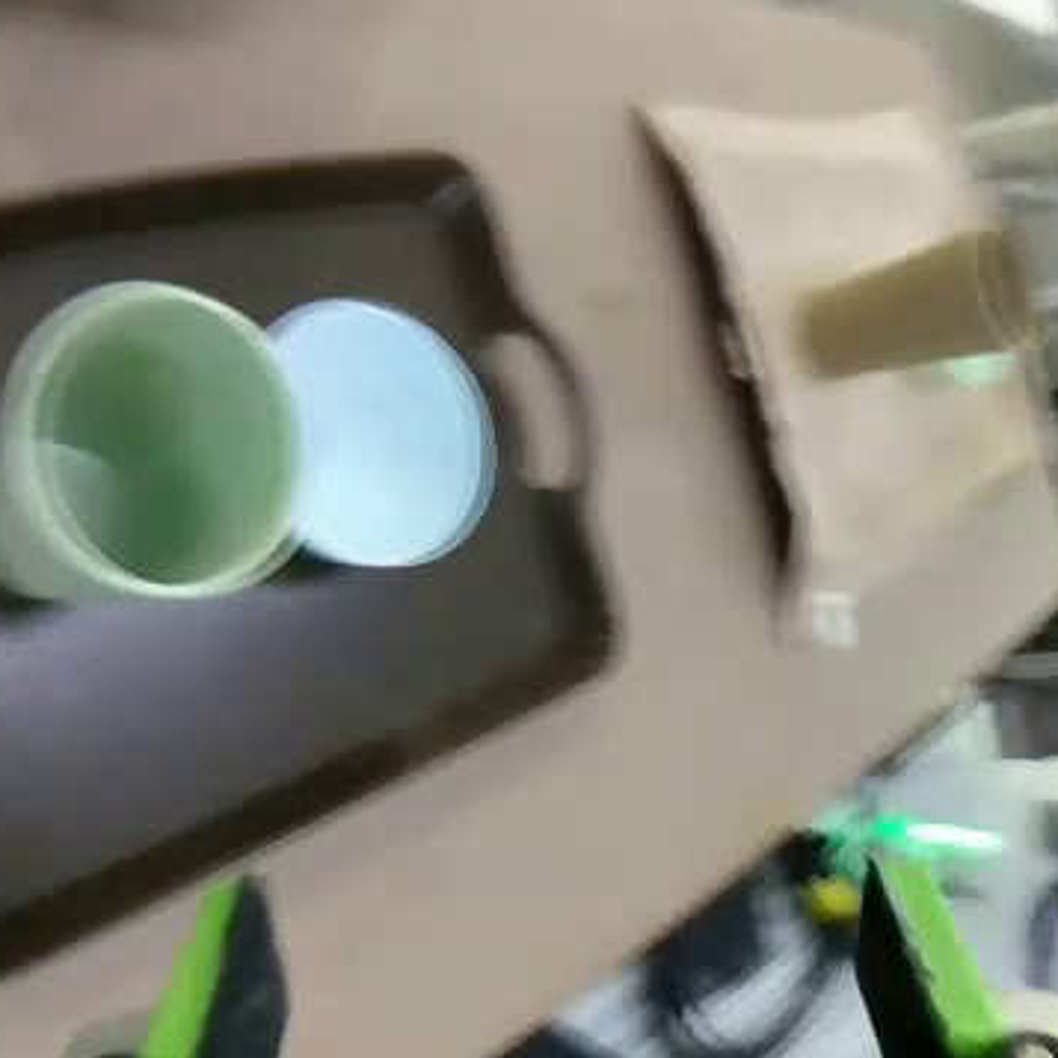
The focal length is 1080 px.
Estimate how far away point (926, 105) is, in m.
0.983
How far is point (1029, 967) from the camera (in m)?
1.189
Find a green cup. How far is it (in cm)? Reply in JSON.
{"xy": [140, 466], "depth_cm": 38.1}
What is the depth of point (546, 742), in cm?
56.9
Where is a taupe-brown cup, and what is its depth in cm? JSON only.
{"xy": [955, 297], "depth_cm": 64.9}
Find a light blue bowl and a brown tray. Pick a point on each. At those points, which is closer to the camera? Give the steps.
Light blue bowl: pixel (389, 407), depth ≈ 45.2 cm
Brown tray: pixel (54, 763), depth ≈ 38.4 cm
Comparison: 38.4 < 45.2
Closer: brown tray
